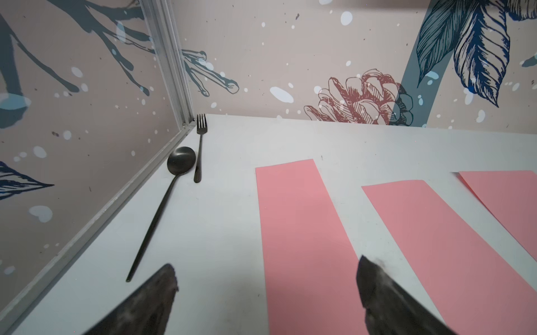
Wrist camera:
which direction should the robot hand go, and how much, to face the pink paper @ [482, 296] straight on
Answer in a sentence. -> The lateral and vertical move bringing the gripper in line with the pink paper @ [482, 296] is 8.4 inches right and 4.2 inches down.
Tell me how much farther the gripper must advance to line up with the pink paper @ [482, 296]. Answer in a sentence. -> In the gripper's forward direction, the gap from the tips to the pink paper @ [482, 296] measures 1.9 inches.
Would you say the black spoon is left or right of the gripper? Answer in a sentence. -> Relative to the gripper, the black spoon is on the left.
